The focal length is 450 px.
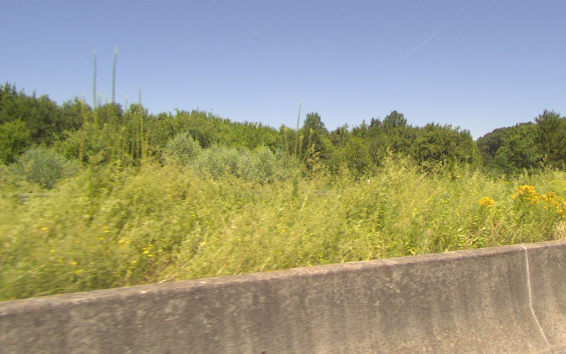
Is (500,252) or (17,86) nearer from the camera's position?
(500,252)

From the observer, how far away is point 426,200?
4.44 metres

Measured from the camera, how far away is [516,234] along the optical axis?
4.15 meters

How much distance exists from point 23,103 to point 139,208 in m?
56.8

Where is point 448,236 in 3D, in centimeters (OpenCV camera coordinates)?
(137, 48, 366)

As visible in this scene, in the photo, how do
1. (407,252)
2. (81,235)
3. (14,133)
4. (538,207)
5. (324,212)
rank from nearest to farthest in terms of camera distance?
(81,235) → (324,212) → (407,252) → (538,207) → (14,133)

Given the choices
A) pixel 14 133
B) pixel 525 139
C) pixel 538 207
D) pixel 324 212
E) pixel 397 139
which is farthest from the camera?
pixel 525 139

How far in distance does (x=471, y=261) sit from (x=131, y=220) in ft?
8.23

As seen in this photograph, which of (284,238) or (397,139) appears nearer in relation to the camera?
(284,238)

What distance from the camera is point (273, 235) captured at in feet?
10.6

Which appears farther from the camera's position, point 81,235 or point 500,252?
point 500,252

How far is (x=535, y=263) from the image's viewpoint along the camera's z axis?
360 cm

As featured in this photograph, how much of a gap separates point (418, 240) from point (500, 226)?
3.75ft

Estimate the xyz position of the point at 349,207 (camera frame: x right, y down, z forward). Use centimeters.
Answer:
(68, 29, 453)

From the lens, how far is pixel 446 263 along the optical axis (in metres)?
3.16

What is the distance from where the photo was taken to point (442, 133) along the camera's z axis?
5793 centimetres

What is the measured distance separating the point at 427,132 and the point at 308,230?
57.9 meters

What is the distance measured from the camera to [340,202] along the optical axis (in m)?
3.75

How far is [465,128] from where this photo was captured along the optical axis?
61.1 meters

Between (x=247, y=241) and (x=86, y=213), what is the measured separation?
3.86 feet

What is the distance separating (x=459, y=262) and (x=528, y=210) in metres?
1.50

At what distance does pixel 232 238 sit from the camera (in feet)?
10.4

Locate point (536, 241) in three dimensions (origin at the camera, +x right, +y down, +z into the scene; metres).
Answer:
(2.14, 0.53, 3.66)
